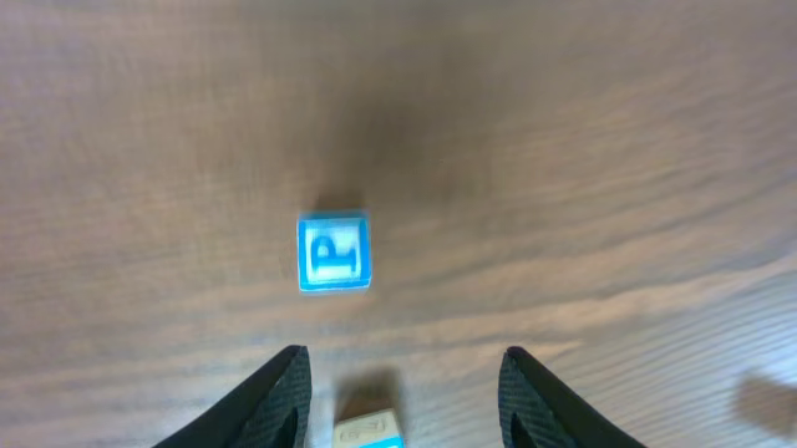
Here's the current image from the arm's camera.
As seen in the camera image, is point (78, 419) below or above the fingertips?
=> below
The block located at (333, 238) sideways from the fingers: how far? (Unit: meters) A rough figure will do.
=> 0.03 m left
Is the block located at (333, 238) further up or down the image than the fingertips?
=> up
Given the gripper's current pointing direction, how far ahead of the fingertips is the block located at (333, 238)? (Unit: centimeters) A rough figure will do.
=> about 8 cm
